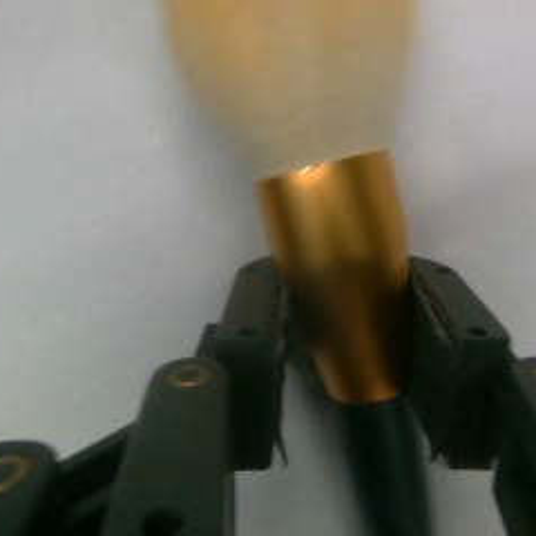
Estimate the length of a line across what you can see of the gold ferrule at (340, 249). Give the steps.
Physical size ~ 4.1 cm
Opposite edges: (321, 166), (375, 401)
Size in the image = sqrt((375 - 321)**2 + (401 - 166)**2) = 241 px
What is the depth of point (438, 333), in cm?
7.4
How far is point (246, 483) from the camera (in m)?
0.112
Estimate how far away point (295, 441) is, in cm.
10.1
